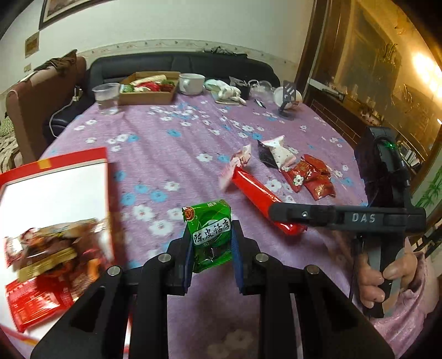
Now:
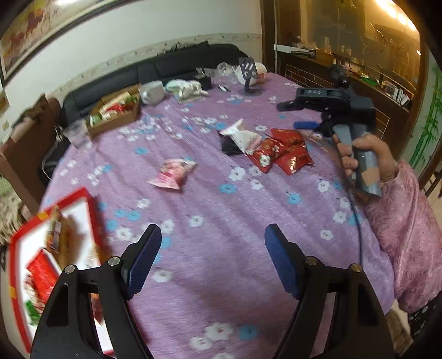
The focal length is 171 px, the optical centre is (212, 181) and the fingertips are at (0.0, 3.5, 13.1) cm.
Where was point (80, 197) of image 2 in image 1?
[98, 158]
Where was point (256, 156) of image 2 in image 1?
[291, 174]
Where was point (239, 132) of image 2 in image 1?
[280, 147]
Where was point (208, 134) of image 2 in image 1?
[245, 139]
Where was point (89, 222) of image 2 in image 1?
[105, 189]
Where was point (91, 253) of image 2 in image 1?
[102, 224]
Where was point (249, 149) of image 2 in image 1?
[284, 166]
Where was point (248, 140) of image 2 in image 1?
[285, 157]
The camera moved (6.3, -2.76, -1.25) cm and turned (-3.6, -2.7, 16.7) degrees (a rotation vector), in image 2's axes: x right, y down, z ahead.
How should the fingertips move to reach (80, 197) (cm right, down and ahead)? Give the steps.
In image 1: (98, 158)
Lens distortion: too large to triangulate
Depth ≈ 24.1 cm
Right of the camera ≈ -24.0 cm
Down from the camera ≈ 2.9 cm
Offset = (right, down, depth) - fingertips = (-24.0, 2.9, 24.1) - (0.0, 3.5, 13.1) = (-24.0, -0.6, 11.0) cm
If I closed now, would that point be between the fingertips? no
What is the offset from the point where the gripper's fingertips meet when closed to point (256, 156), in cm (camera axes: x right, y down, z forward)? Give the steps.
In image 1: (291, 174)
Lens distortion: too large to triangulate
Depth ≈ 27.4 cm
Right of the camera ≈ 7.2 cm
Down from the camera ≈ -4.2 cm
Offset = (right, down, depth) - fingertips = (7.2, -4.2, 27.4) - (0.0, 3.5, 13.1) = (7.2, -7.7, 14.3) cm
If I closed now, would that point be between the fingertips? no
